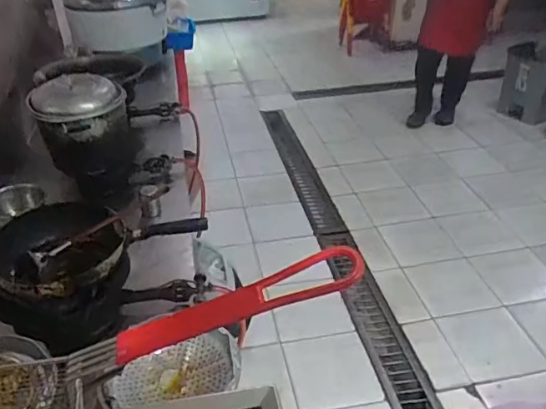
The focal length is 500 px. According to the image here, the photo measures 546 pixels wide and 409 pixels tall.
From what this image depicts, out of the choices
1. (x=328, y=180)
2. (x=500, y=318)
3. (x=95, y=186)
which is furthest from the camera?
(x=328, y=180)

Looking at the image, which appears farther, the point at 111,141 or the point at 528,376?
the point at 528,376

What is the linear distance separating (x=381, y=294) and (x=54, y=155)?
1.363 m

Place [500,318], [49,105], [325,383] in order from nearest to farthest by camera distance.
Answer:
[49,105], [325,383], [500,318]

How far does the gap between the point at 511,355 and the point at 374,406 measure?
55.5 cm

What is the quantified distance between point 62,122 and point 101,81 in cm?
19.9

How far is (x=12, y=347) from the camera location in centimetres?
95.3

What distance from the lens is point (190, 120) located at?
214.6cm

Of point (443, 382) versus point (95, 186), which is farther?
point (443, 382)

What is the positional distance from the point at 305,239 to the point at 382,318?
0.595 meters

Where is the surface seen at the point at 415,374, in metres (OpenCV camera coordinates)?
(0.504, 0.602, 1.797)

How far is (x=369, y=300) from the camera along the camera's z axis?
2044mm

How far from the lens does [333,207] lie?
8.685 feet

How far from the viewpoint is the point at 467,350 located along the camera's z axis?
1867 mm

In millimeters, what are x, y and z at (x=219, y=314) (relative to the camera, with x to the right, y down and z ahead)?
(-47, 96, 437)

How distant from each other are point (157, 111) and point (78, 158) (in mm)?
577

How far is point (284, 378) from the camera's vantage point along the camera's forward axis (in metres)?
1.695

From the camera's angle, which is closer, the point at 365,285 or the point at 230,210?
the point at 365,285

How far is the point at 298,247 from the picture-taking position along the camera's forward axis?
240.9 centimetres

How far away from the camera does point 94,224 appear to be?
1.179 metres

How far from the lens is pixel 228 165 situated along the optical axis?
2837 mm

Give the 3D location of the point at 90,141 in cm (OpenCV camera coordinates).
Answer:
(-49.6, -17.1, 133.5)

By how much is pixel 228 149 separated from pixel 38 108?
5.444ft
